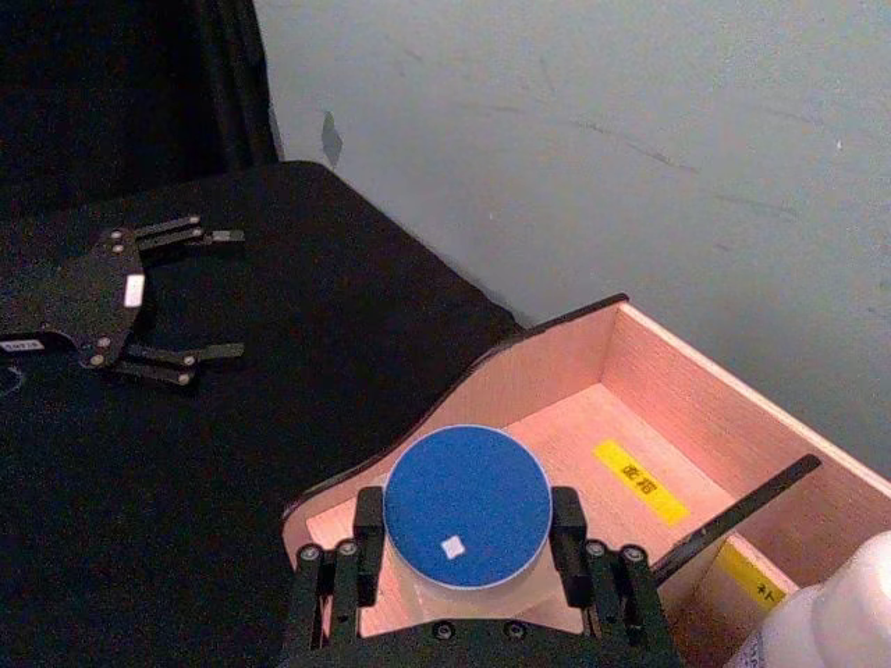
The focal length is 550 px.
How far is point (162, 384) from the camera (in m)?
0.275
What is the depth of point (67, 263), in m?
0.291
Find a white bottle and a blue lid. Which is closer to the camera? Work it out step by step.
White bottle: at (833, 625), depth: about 11.6 cm
Blue lid: at (468, 493), depth: about 15.3 cm
Depths: 11.6 < 15.3
Closer to the camera: white bottle
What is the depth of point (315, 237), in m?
0.609
